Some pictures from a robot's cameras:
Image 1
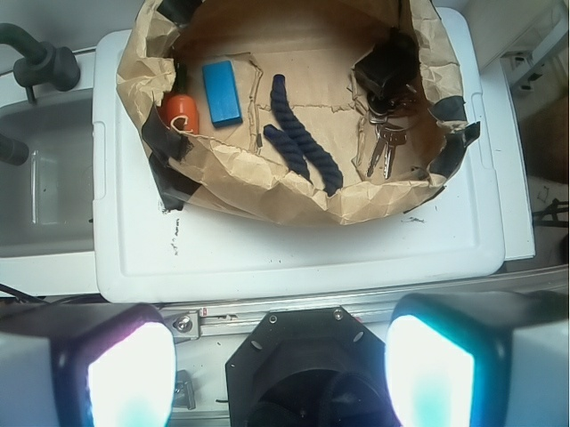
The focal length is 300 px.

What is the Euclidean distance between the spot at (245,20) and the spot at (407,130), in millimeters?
approximately 195 millimeters

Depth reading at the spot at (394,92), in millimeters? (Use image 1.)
approximately 279 millimeters

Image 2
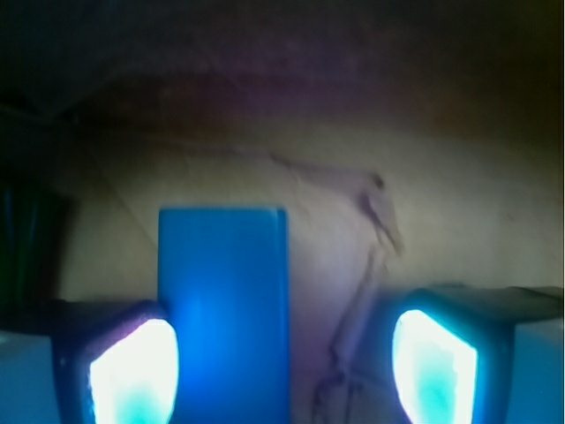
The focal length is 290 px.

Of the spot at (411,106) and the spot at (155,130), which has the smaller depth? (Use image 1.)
the spot at (155,130)

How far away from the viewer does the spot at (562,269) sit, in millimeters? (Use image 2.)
approximately 82 millimeters

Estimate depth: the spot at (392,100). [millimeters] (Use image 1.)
approximately 286 millimeters

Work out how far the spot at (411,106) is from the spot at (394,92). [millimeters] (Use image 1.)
approximately 24 millimeters

